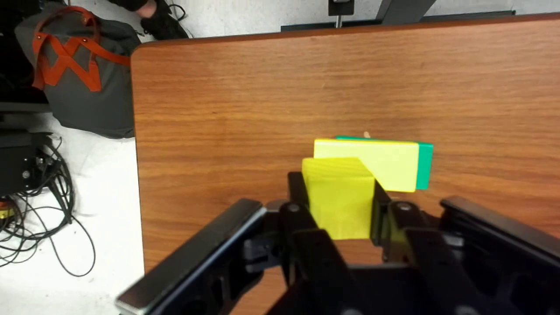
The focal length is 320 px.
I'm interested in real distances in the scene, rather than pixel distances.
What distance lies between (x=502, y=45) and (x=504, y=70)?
1.7 cm

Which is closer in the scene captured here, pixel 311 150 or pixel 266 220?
pixel 266 220

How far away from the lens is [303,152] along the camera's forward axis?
0.820 feet

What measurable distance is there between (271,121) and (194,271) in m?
0.17

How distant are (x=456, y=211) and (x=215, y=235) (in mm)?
90

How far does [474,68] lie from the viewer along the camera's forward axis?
223 millimetres

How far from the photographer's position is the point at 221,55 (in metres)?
0.26

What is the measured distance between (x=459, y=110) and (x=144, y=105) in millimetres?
247

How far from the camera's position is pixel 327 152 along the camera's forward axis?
0.20m

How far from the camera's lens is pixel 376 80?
23.6 centimetres

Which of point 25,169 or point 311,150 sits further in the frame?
point 25,169

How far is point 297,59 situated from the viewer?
0.25 metres

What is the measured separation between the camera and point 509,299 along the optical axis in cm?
10.2

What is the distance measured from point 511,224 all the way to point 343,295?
8.1 cm

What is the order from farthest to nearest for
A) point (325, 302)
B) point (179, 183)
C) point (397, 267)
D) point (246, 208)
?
point (179, 183), point (246, 208), point (397, 267), point (325, 302)

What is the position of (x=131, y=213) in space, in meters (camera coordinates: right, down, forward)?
(-0.540, 0.203, 1.171)

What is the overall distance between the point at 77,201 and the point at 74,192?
34mm

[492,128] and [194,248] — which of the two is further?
[492,128]

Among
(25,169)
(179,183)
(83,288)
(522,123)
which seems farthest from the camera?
(83,288)

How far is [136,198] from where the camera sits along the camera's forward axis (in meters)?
1.16

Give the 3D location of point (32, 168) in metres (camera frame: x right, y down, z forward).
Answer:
(-0.871, 0.036, 1.133)

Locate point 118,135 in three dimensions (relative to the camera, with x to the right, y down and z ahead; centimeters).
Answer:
(-53.2, -7.5, 106.3)

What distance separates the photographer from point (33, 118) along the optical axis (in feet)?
3.90
